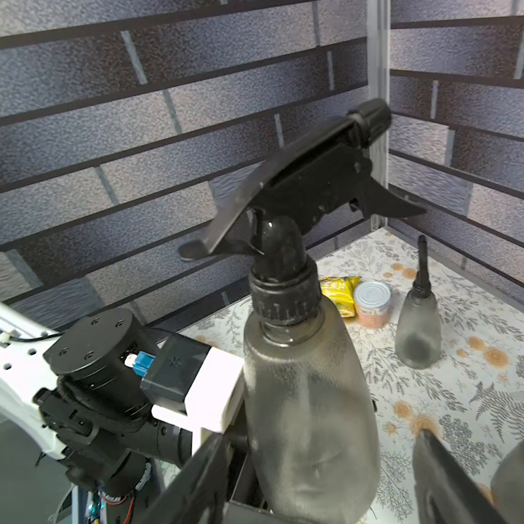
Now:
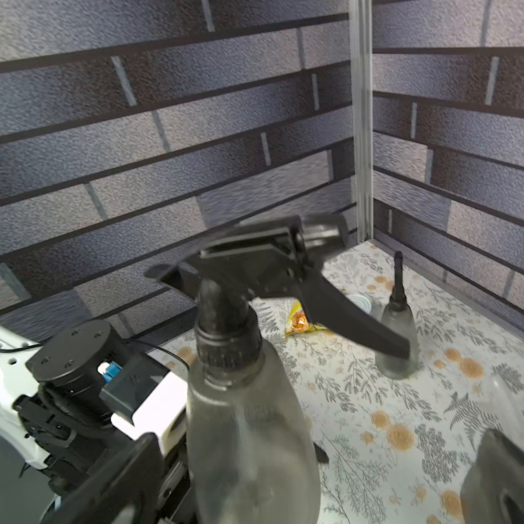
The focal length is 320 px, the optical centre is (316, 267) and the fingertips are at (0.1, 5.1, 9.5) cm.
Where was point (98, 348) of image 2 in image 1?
[120, 338]
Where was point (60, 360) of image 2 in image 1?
[80, 351]
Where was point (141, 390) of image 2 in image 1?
[186, 372]
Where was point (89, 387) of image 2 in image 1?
[113, 379]
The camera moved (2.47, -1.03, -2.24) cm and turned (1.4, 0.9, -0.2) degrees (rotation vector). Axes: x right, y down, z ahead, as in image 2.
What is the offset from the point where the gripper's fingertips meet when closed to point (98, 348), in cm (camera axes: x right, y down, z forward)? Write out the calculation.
In image 1: (120, 338)
Lens distortion: small
Without the rotation = (120, 338) rotated by (-1.4, -0.9, 0.2) degrees = (112, 346)
Shift in x = 112 - 98 = 14 px
Pixels from centre = 112 - 316 = -204 px
Depth = (focal length * move right - pixels from centre * move ahead) / shift = (320 * 2.47 - (-204) * (-2.24)) / 14 = (790.4 - 456.96) / 14 = 333.44 / 14 = 23.8 cm
Right of the camera: about -16.3 cm
Down from the camera: about 5.7 cm
From the fingertips = (right, down, depth) - fingertips = (-16.3, 5.7, 23.8) - (0.1, 5.1, 9.5) = (-16.4, 0.6, 14.3) cm
Between the fingers? no
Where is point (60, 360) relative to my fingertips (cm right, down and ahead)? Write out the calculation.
In image 1: (80, 351)
Lens distortion: small
Without the rotation = (80, 351) rotated by (-1.4, -0.9, 0.2) degrees = (70, 360)
Shift in x = 70 - 60 = 10 px
Pixels from centre = 70 - 316 = -246 px
Depth = (focal length * move right - pixels from centre * move ahead) / shift = (320 * 2.47 - (-246) * (-2.24)) / 10 = (790.4 - 551.04) / 10 = 239.36 / 10 = 23.9 cm
Right of the camera: about -19.2 cm
Down from the camera: about 6.5 cm
From the fingertips = (right, down, depth) - fingertips = (-19.2, 6.5, 23.9) - (0.1, 5.1, 9.5) = (-19.3, 1.4, 14.4) cm
Between the fingers? no
